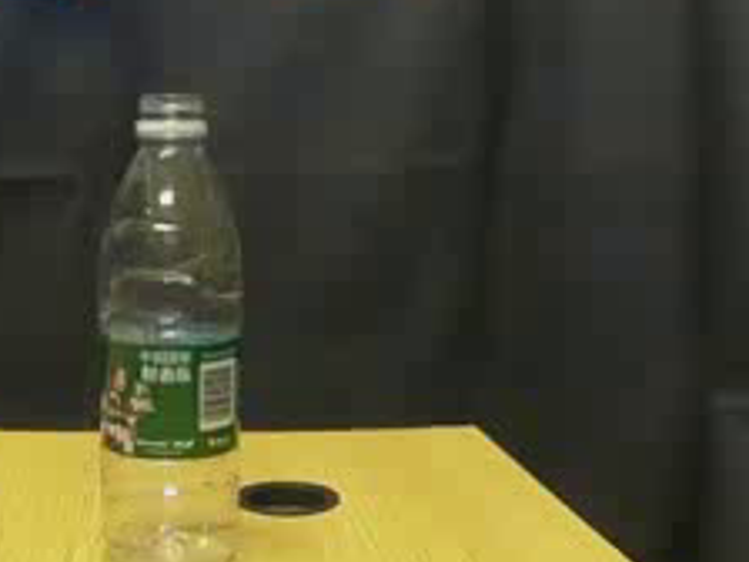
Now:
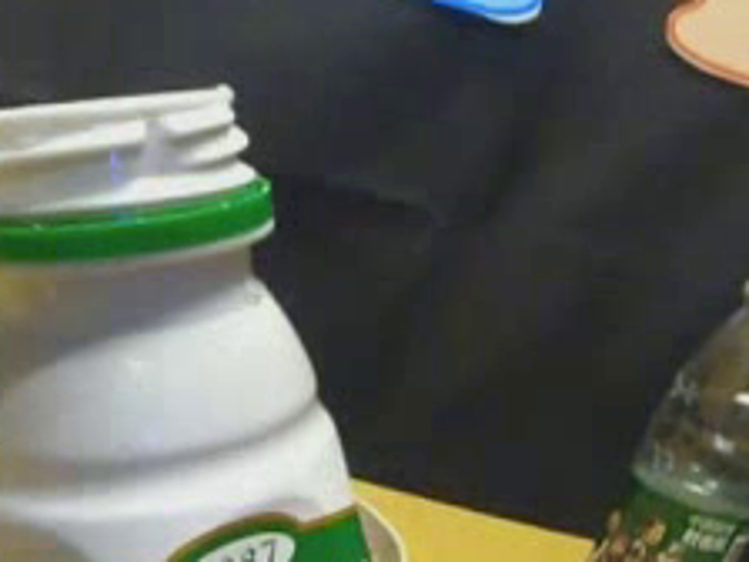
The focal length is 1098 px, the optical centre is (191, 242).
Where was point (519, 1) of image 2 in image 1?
out of view
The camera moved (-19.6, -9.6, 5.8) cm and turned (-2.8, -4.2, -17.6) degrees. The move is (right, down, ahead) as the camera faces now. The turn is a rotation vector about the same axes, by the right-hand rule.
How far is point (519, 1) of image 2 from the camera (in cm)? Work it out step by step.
Match in image 1: out of view, so can't triangulate
Estimated depth ≈ 84.1 cm
